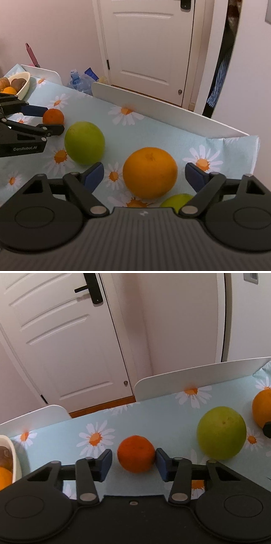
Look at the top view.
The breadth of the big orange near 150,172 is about 2.3 inches.
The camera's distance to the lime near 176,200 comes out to 5.0 inches.
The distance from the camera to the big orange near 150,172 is 5.7 inches.
